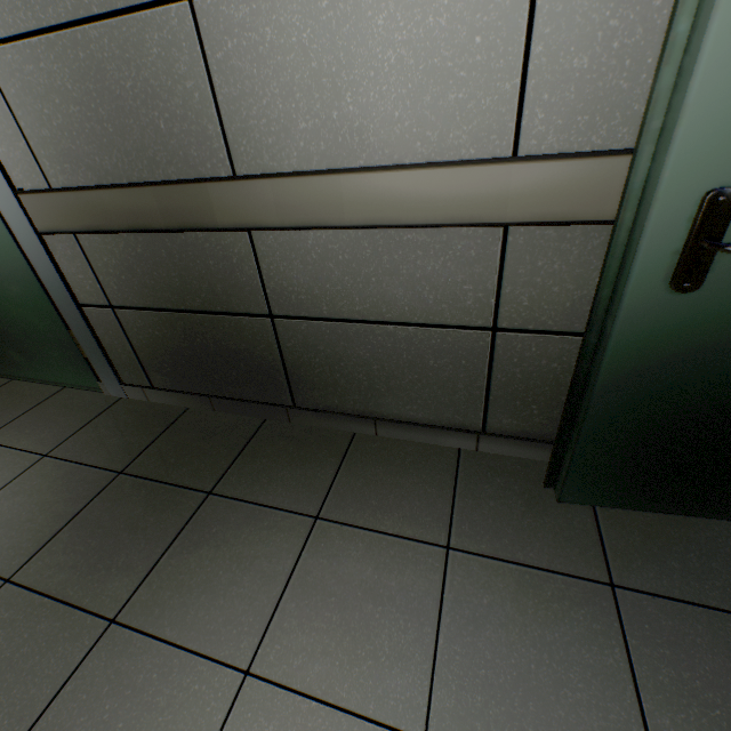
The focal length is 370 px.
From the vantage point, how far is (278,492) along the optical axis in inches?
60.5

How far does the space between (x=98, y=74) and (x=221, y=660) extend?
74.9 inches

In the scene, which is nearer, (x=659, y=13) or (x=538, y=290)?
(x=659, y=13)

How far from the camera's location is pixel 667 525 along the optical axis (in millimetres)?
1275

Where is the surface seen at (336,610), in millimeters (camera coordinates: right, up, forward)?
(-91, -766, 1143)

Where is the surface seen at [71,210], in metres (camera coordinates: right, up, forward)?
(-1.22, 0.64, 1.52)

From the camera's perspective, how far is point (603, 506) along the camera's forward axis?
52.0 inches

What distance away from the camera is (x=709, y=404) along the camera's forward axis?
1.02m

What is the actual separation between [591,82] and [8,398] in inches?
130

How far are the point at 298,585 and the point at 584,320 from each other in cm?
129

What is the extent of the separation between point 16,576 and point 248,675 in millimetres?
994

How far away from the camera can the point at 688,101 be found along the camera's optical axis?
2.28 feet

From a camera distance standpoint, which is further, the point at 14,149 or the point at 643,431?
the point at 14,149

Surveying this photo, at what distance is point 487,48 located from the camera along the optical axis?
3.01 feet

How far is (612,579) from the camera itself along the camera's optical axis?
115cm

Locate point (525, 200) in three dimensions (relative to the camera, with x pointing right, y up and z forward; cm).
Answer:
(45, 46, 103)

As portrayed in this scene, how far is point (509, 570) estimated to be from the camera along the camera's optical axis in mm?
1197

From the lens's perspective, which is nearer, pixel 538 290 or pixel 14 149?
pixel 538 290

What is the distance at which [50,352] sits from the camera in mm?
2203

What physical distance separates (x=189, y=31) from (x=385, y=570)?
179cm

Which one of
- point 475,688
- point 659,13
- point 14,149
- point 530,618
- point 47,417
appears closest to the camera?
point 659,13

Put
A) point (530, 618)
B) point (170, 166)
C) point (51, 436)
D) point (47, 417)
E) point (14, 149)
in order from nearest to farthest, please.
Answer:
1. point (530, 618)
2. point (170, 166)
3. point (14, 149)
4. point (51, 436)
5. point (47, 417)

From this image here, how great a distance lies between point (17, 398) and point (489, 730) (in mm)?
2976
